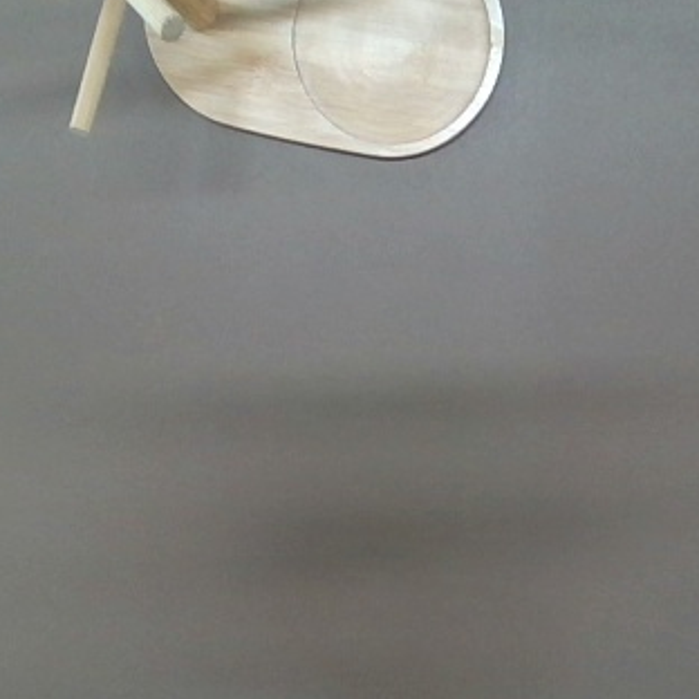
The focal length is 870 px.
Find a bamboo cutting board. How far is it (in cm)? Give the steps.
Position in the image: (357, 36)
Endpoints: (221, 8), (501, 55)
Span in the image = sqrt((501 - 221)^2 + (55 - 8)^2) = 284 px
Real span: about 17.1 cm
Distance from the camera = focal length * real span / span in the image = 870 * 17.1 / 284 = 52.4 cm
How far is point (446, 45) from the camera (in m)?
0.521
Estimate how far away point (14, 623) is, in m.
0.632
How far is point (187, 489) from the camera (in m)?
0.602
